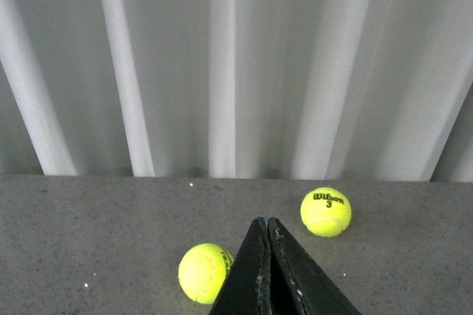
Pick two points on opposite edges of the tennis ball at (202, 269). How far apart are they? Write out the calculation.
Real size ≈ 6.4 cm
Edge pixels: (189, 297), (215, 245)
Size in pixels = √((215 - 189)² + (297 - 245)²) = 58 px
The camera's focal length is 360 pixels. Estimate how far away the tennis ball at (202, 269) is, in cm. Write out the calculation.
Distance from the camera = focal length · real size / size in pixels = 360 · 6.4 / 58 = 39.7 cm
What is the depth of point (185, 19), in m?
0.481
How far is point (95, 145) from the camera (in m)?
0.612
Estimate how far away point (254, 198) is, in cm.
57.9
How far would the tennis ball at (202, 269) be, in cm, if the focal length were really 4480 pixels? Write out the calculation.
Distance from the camera = focal length · real size / size in pixels = 4480 · 6.4 / 58 = 494.3 cm
